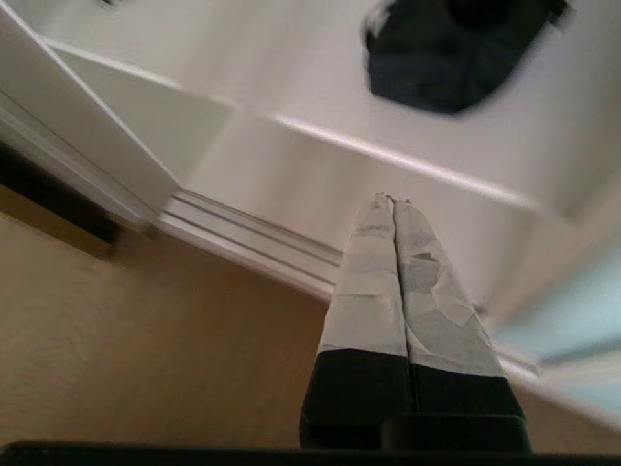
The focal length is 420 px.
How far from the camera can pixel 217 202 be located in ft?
3.416

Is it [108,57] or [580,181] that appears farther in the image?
[108,57]

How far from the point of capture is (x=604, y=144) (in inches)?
16.78

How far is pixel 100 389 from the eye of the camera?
993mm

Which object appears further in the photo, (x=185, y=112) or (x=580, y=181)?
(x=185, y=112)

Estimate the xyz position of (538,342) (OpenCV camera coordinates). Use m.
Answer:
(0.405, 0.195, 0.699)

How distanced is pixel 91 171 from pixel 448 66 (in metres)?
0.696

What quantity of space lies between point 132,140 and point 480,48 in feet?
2.372

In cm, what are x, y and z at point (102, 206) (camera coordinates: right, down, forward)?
(-49.1, -6.2, 104.3)

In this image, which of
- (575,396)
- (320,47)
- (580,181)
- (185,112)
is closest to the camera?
(580,181)

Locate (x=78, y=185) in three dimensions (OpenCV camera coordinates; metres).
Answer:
(-0.491, -0.101, 0.939)

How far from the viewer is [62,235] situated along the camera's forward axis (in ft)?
3.174

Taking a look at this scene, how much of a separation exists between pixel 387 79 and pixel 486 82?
10.7 centimetres

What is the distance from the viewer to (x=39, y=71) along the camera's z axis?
2.236ft

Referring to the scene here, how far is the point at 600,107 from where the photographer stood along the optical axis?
0.443 m

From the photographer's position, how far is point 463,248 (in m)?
0.892

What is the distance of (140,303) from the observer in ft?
3.455

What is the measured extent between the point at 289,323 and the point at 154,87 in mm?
575

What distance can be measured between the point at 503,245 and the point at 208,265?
2.296 ft

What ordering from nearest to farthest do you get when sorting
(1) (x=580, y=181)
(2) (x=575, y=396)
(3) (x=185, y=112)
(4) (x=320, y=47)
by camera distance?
1. (1) (x=580, y=181)
2. (4) (x=320, y=47)
3. (2) (x=575, y=396)
4. (3) (x=185, y=112)

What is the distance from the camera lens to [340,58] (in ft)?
1.729

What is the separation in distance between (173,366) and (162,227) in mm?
336

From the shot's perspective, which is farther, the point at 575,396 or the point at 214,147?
the point at 214,147
